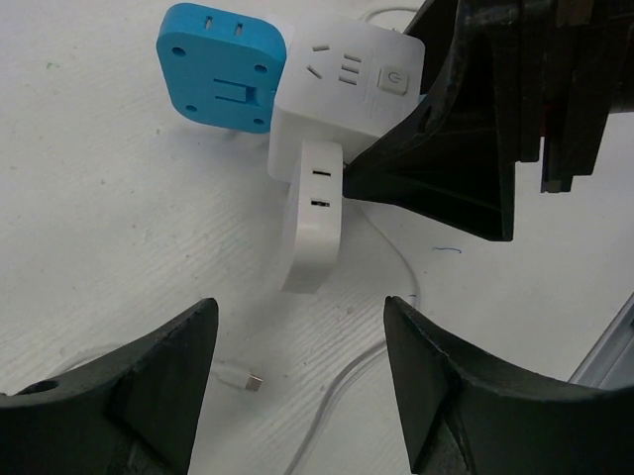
With the camera looking straight north, which compass direction, east or west, leads from the plug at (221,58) toward the white adapter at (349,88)? -> East
Suppose you stand behind the camera facing the same way. Which shoulder, right or left, is the plug closer to? -> Left
